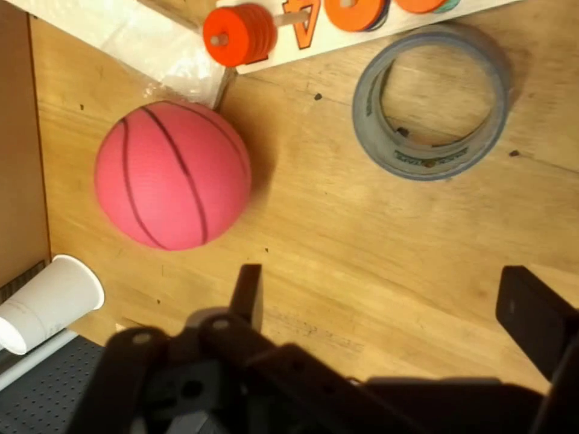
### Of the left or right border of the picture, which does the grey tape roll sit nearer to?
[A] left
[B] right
B

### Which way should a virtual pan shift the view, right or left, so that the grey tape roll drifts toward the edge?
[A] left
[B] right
A

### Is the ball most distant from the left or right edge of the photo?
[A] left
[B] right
B

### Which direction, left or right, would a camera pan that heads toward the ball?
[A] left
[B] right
A

